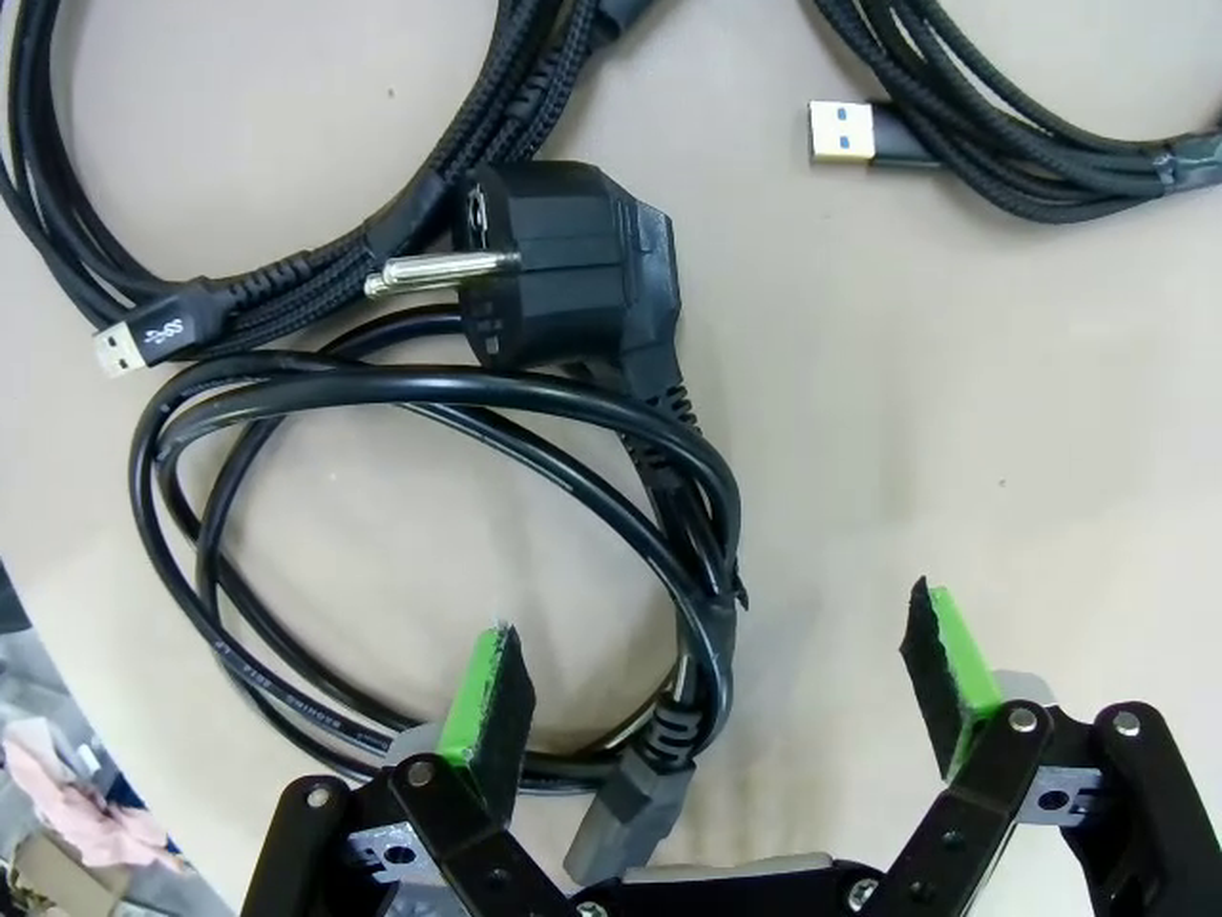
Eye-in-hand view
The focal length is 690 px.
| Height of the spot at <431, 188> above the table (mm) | 16 |
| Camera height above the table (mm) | 144 |
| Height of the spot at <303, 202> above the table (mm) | 0 |
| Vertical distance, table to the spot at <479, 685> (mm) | 51 |
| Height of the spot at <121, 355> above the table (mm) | 29 |
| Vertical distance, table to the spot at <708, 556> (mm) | 22 |
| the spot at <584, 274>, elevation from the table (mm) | 31 |
